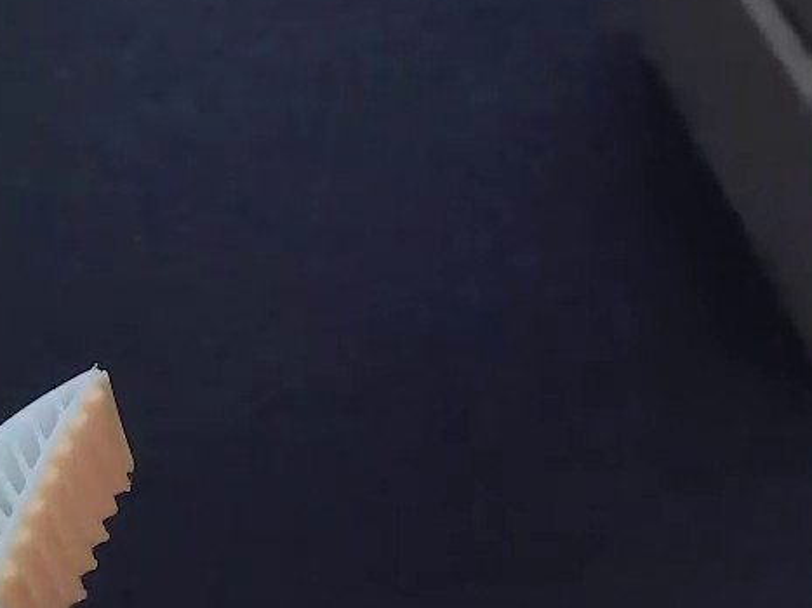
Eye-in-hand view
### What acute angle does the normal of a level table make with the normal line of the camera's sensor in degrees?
16

